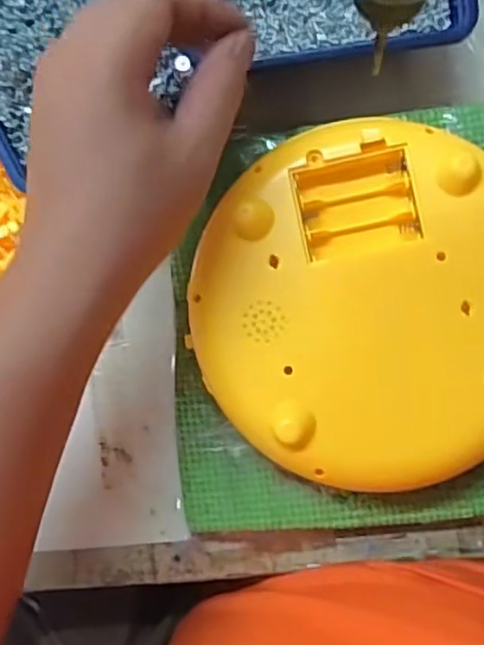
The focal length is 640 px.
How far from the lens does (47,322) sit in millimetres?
254

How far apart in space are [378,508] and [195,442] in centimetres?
10.5

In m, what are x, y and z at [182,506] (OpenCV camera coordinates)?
(-0.032, 0.102, 0.359)

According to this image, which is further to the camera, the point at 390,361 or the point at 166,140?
the point at 390,361

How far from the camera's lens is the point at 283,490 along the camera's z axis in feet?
1.14

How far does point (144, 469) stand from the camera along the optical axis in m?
0.37

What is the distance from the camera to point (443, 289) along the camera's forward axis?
301 millimetres

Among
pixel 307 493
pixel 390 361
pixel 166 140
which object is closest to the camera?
pixel 166 140

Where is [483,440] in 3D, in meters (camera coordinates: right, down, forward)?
(0.115, 0.056, 0.299)

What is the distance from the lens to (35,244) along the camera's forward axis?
0.854 ft

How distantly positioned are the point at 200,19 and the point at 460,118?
6.35 inches

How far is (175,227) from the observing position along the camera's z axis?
266 mm

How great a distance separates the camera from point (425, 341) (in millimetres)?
302

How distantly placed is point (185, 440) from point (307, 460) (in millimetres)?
79

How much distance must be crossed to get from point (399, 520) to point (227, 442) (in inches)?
3.95

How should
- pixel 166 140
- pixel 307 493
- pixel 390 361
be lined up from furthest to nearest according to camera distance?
pixel 307 493 > pixel 390 361 > pixel 166 140

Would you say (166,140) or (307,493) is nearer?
(166,140)

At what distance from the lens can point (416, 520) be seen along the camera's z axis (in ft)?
1.10

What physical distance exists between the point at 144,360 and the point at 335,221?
13.6 cm

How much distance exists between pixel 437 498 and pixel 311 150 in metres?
0.19

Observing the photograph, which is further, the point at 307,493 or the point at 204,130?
the point at 307,493

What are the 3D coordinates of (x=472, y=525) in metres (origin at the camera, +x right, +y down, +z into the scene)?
(0.124, 0.109, 0.339)

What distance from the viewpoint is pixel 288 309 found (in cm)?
31.1
